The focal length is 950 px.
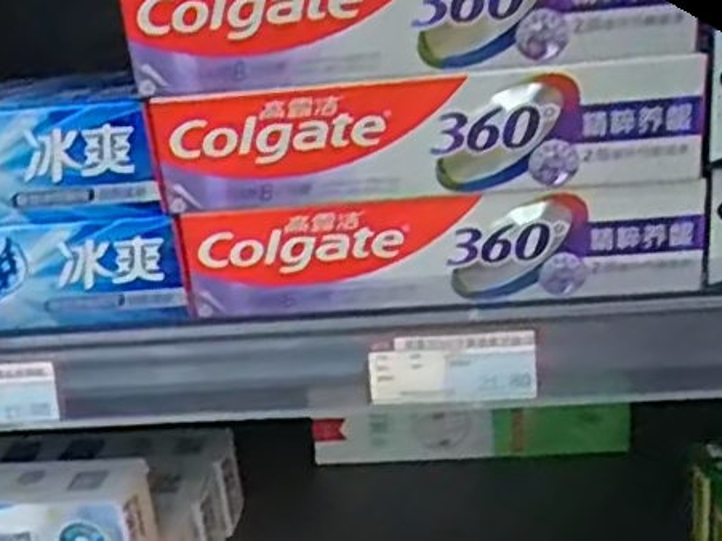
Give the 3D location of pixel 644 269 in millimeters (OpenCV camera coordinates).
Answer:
(126, 0, 421)

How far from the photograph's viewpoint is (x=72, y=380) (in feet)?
1.479

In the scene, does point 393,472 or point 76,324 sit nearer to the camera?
point 76,324

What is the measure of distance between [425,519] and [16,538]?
34.2 cm

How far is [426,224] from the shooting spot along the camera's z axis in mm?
412

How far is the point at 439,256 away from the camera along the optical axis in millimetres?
420

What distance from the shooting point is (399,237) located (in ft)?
1.367

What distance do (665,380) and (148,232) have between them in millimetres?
241

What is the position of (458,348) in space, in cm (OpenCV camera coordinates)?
(4.4, 3.5, 43.0)

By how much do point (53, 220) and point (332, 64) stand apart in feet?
0.479

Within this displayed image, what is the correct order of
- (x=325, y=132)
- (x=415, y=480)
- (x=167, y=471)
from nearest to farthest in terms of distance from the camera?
(x=325, y=132)
(x=167, y=471)
(x=415, y=480)

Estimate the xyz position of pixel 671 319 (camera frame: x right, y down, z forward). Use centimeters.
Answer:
(14.1, 2.2, 43.1)

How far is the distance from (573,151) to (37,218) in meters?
0.237

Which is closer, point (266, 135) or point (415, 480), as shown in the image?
point (266, 135)

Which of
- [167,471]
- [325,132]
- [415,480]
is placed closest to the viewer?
[325,132]

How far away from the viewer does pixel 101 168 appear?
0.412 m

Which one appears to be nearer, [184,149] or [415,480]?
[184,149]

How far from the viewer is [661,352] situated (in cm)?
42.9

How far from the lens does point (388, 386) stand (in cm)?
43.3

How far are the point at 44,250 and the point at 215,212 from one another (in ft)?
0.274

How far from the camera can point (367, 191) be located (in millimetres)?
409

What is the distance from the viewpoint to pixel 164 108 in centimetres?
39.8

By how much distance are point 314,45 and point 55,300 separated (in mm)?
172
